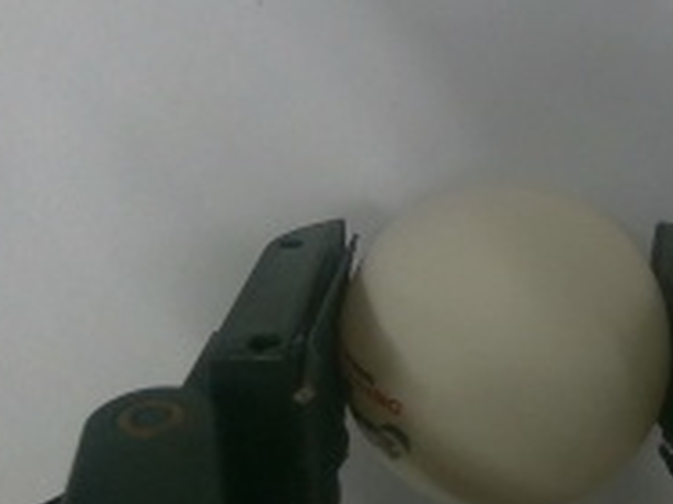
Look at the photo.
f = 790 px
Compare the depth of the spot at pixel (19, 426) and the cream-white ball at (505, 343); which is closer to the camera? The cream-white ball at (505, 343)
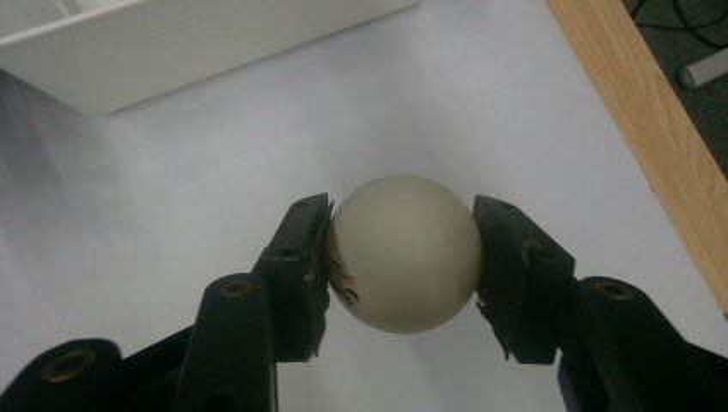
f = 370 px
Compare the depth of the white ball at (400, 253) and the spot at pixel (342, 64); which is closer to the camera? The white ball at (400, 253)
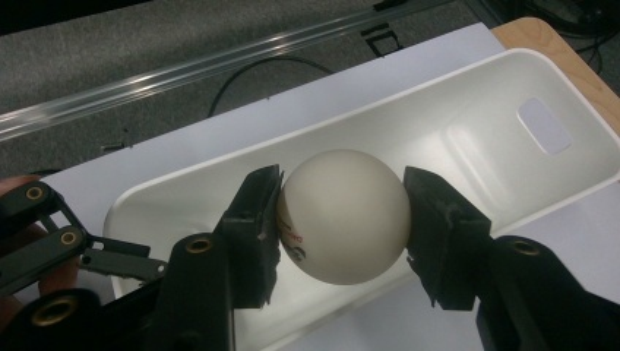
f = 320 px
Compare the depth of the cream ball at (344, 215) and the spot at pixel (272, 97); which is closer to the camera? The cream ball at (344, 215)
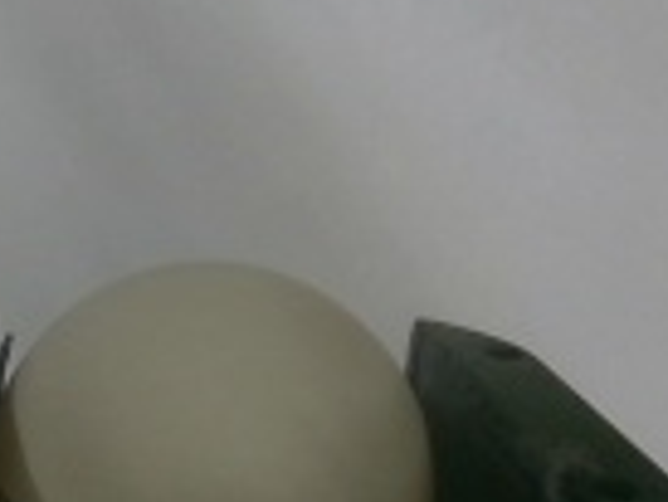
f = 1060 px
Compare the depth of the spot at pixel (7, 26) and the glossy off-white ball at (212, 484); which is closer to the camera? The glossy off-white ball at (212, 484)
